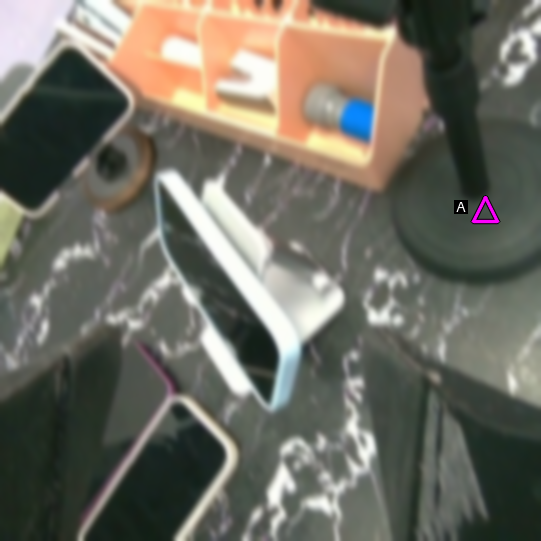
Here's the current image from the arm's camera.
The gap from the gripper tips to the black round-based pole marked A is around 22.0cm.
